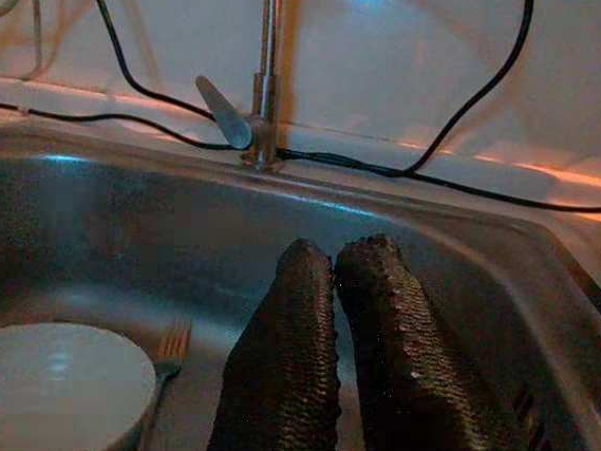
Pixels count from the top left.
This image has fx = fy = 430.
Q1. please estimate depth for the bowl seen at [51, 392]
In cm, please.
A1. The camera is 32.6 centimeters from the bowl seen at [51, 392].

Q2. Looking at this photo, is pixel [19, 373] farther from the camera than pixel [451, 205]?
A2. no

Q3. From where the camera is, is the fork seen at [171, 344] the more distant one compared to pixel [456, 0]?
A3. yes

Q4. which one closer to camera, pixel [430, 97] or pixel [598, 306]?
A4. Pretty sure it's pixel [598, 306].

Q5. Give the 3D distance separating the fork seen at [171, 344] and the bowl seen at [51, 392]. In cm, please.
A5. Just about 11.6 centimeters.

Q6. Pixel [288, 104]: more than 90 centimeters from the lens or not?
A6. no

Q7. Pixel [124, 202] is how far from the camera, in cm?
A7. About 41.0 centimeters.

